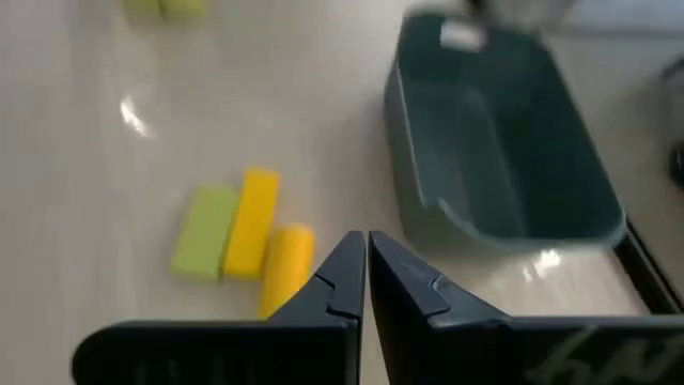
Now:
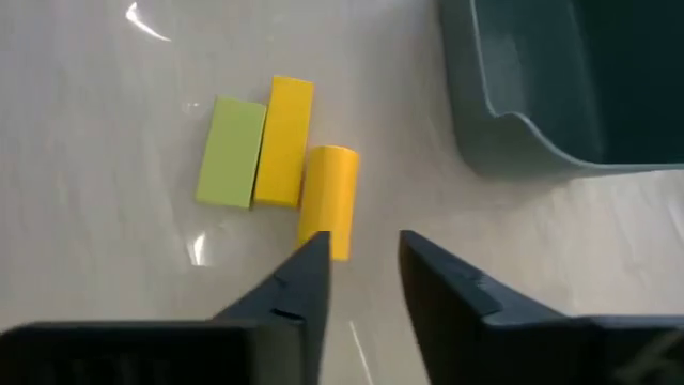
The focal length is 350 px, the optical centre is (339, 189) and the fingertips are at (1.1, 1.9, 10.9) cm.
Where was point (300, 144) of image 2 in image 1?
[266, 224]
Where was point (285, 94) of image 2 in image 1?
[257, 181]
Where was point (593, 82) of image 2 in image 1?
[514, 182]
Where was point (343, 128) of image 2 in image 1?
[304, 213]
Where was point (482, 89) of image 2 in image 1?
[415, 183]
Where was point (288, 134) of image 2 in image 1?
[256, 215]
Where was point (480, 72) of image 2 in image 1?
[415, 171]
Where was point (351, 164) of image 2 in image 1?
[308, 239]
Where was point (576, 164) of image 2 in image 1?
[486, 240]
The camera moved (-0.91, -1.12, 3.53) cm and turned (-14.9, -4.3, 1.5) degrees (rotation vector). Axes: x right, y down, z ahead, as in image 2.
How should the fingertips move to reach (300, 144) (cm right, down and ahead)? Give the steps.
In image 1: (266, 224)
Lens distortion: small
Without the rotation = (266, 224) rotated by (14.9, 4.3, -1.5) degrees = (292, 134)
Disparity in y = 134 - 144 = -10 px
Pixels from centre = 134 - 189 = -55 px
Depth = (focal length * move down - pixels from centre * move ahead) / disparity = (350 * (-1.12) - (-55) * 3.53) / (-10) = (-392 - (-194.15)) / (-10) = -197.85 / (-10) = 19.8 cm
Right of the camera = (x - centre x) * depth / focal length = (300 - 339) * 19.8 / 350 = -2.2 cm
Down from the camera = (y - centre y) * depth / focal length = (144 - 189) * 19.8 / 350 = -2.5 cm
From the fingertips = (right, down, depth) - fingertips = (-2.2, -2.5, 19.8) - (1.1, 1.9, 10.9) = (-3.3, -4.4, 8.9) cm
Between the fingers? no
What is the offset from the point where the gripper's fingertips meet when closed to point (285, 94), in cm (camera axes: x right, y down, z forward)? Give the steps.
In image 1: (257, 181)
Lens distortion: small
Without the rotation = (257, 181) rotated by (14.9, 4.3, -1.5) degrees = (280, 90)
Disparity in x = 280 - 285 = -5 px, too small to triangulate
Estimated depth: about 20.9 cm
Right of the camera = (x - centre x) * depth / focal length = (285 - 339) * 20.9 / 350 = -3.2 cm
Down from the camera = (y - centre y) * depth / focal length = (94 - 189) * 20.9 / 350 = -5.7 cm
From the fingertips = (right, down, depth) - fingertips = (-3.2, -5.7, 20.9) - (1.1, 1.9, 10.9) = (-4.3, -7.6, 10.0) cm
Between the fingers? no
